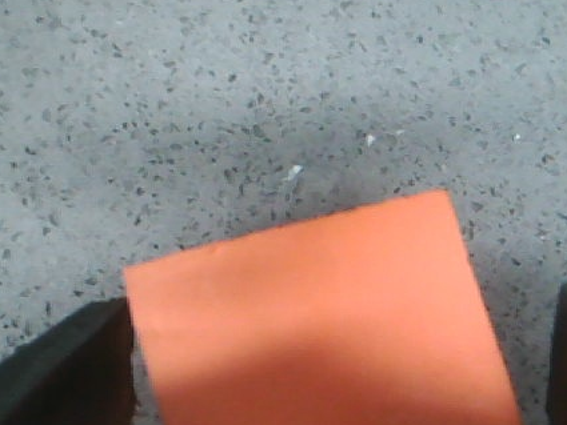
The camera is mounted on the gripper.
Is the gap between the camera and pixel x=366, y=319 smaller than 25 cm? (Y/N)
Y.

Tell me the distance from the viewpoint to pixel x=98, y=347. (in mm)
98

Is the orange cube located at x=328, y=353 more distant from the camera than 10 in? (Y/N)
N.

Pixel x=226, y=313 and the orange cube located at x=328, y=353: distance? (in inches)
0.7

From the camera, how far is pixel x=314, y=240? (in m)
0.115

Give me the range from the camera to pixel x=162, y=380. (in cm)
10.7

